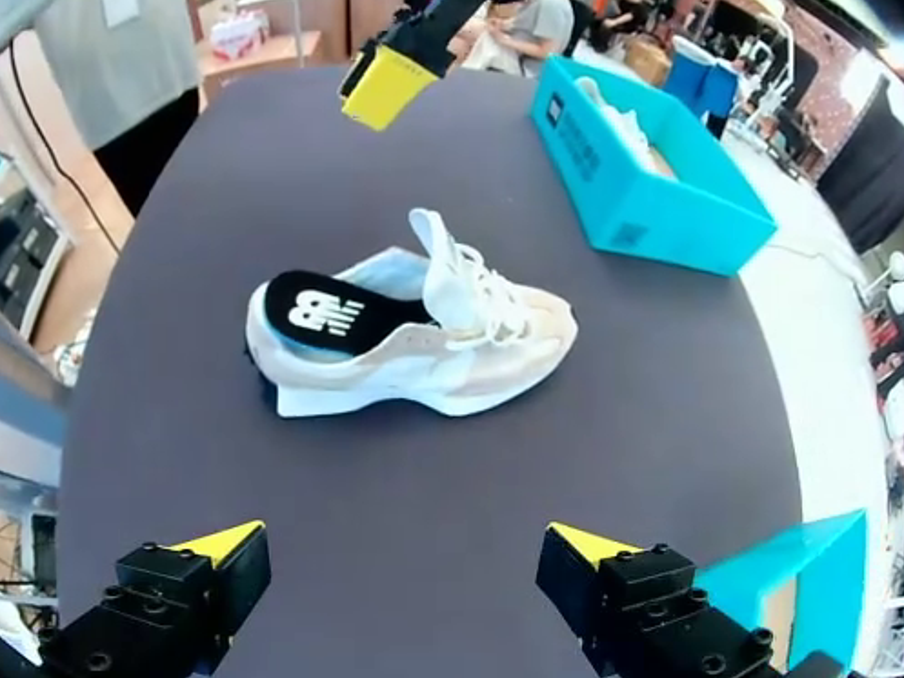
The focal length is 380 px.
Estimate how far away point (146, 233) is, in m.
0.418
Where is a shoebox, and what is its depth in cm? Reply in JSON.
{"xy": [646, 189], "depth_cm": 32.3}
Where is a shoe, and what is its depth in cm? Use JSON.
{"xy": [411, 329], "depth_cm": 24.9}
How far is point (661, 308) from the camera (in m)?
0.406
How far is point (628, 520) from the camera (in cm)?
31.4
